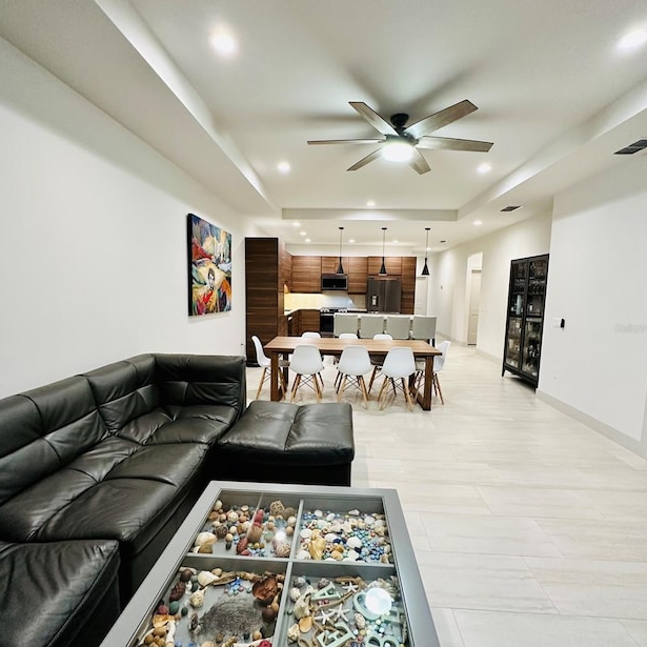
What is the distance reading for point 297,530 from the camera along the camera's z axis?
1.44 metres

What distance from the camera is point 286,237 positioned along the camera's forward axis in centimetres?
867

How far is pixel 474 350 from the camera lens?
26.5 ft

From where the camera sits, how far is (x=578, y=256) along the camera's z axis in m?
3.93

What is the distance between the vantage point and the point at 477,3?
174cm

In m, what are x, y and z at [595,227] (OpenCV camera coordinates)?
(2.97, -1.04, 3.65)

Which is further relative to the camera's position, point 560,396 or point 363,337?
point 363,337

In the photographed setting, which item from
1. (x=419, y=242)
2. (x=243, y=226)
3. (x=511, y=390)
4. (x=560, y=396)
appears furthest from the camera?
(x=419, y=242)

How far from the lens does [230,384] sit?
9.09 feet

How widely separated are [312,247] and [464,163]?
21.5 feet

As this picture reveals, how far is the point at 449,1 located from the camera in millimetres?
1732

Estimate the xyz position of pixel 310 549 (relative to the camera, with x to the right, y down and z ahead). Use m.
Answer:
(-0.05, 0.91, 1.33)

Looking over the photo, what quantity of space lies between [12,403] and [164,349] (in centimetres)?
174

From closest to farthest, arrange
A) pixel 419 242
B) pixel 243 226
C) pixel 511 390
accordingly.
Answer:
pixel 511 390 < pixel 243 226 < pixel 419 242

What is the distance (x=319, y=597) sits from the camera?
1164 millimetres

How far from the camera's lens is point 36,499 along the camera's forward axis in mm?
1480

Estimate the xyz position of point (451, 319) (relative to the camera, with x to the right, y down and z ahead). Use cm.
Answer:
(372, -12, 965)

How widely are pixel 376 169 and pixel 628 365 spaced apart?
335cm

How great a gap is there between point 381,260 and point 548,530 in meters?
8.21

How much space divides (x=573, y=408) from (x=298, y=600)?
4.08 metres

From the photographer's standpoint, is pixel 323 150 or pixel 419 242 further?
pixel 419 242

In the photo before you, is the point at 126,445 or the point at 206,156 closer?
the point at 126,445

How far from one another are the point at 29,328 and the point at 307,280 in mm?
8011
